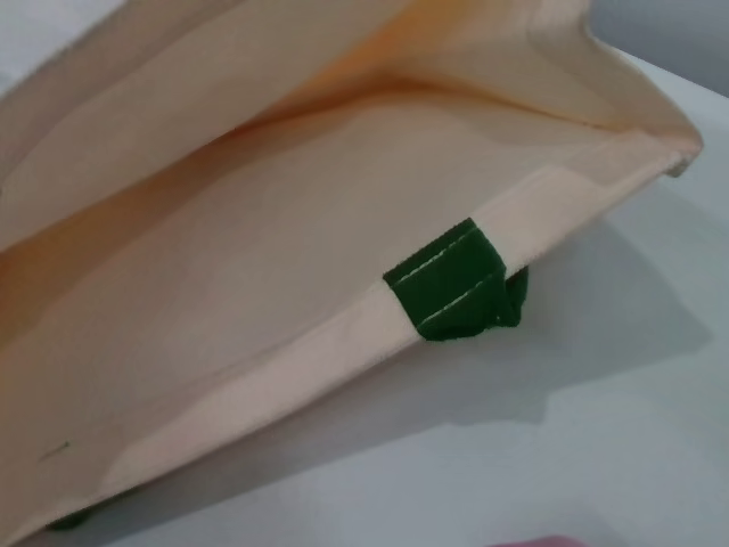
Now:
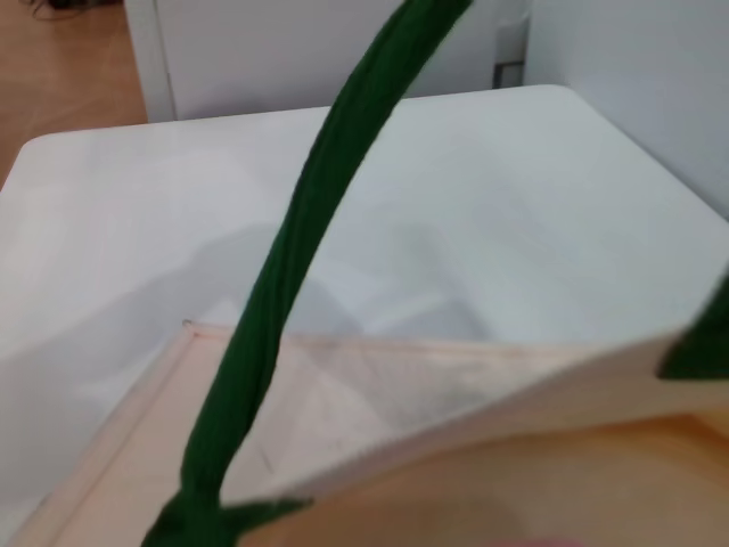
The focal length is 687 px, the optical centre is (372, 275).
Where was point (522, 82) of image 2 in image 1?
out of view
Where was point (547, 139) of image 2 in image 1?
out of view
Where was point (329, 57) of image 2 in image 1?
out of view
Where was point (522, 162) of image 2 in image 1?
out of view
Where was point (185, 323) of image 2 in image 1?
out of view
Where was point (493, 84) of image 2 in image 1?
out of view
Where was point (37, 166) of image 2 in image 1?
out of view
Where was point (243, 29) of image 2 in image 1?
out of view
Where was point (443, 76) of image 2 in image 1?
out of view
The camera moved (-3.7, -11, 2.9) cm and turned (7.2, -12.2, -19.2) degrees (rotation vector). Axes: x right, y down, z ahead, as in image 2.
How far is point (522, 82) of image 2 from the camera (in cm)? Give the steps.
Same point in image 1: out of view, so can't triangulate
Depth by eye: about 86.0 cm
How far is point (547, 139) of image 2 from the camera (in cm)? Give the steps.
Same point in image 1: out of view, so can't triangulate
Depth by eye: about 65.5 cm
